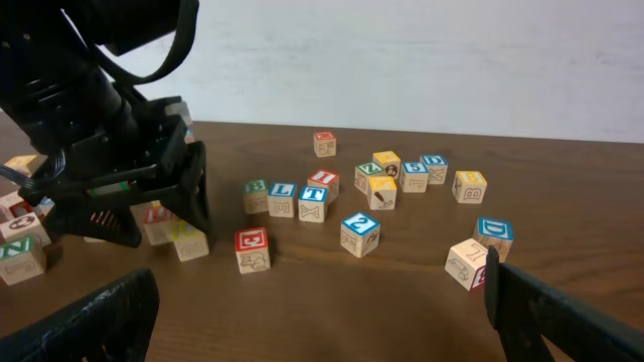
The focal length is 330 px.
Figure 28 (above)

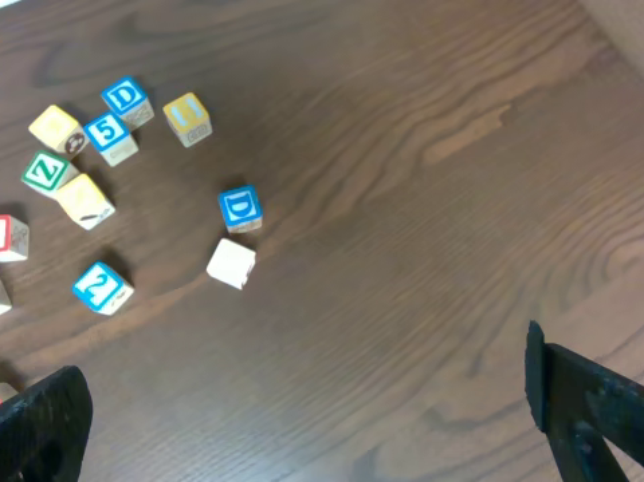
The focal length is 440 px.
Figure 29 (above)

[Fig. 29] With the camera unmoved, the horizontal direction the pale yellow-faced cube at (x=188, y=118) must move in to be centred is right.
